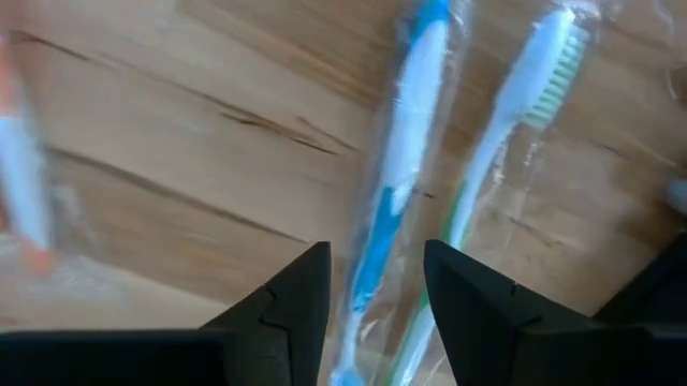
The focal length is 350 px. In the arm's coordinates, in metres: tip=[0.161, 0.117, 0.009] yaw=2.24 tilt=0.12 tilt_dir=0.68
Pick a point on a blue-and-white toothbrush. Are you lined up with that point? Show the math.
Blue-and-white toothbrush: at (399, 161)
Going straight down, the gripper lands at: (381, 233)
Offset right in the picture ≈ 0.005 m
Offset up in the picture ≈ 0.025 m
Picture right, in the arm's axes = (cos(yaw), sin(yaw)) = (cos(2.24), sin(2.24)) = (-0.620, 0.784)
Picture up, in the arm's axes = (-sin(yaw), cos(yaw)) = (-0.784, -0.620)
Move = offset right * picture right + offset up * picture up = 0.005 * (-0.620, 0.784) + 0.025 * (-0.784, -0.620) = (-0.023, -0.012) m
New position = tip + move = (0.161, 0.117) + (-0.023, -0.012) = (0.138, 0.105) m
Distance to move = sqrt((-0.023)^2 + (-0.012)^2) = 0.026 m
Lined up (within 0.02 m)? 0.026 >= 0.02, so no
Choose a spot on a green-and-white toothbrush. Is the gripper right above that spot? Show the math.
Green-and-white toothbrush: at (514, 118)
Going straight down, the gripper lands at: (381, 233)
Offset right in the picture ≈ 0.040 m
Offset up in the picture ≈ 0.039 m
Picture right, in the arm's axes = (cos(yaw), sin(yaw)) = (cos(2.24), sin(2.24)) = (-0.620, 0.784)
Picture up, in the arm's axes = (-sin(yaw), cos(yaw)) = (-0.784, -0.620)
Move = offset right * picture right + offset up * picture up = 0.040 * (-0.620, 0.784) + 0.039 * (-0.784, -0.620) = (-0.055, 0.007) m
New position = tip + move = (0.161, 0.117) + (-0.055, 0.007) = (0.106, 0.124) m
Distance to move = sqrt((-0.055)^2 + 0.007^2) = 0.055 m
Lined up (within 0.02 m)? 0.055 >= 0.02, so no
